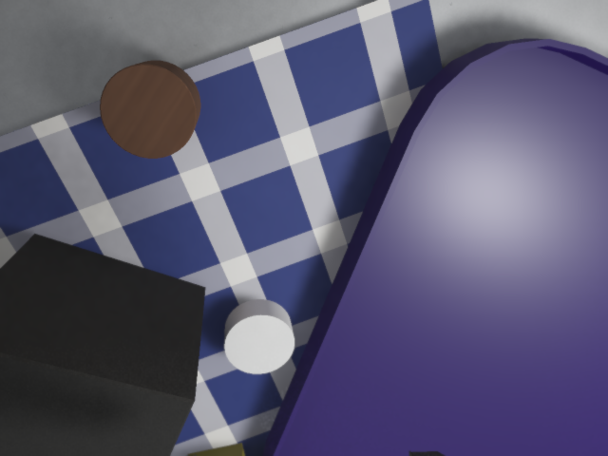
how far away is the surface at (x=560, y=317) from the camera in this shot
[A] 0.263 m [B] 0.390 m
[A]
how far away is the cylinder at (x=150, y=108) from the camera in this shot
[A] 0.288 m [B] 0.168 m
[B]
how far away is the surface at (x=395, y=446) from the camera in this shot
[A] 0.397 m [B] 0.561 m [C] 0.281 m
[C]
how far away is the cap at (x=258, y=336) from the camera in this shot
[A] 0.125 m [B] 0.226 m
[B]
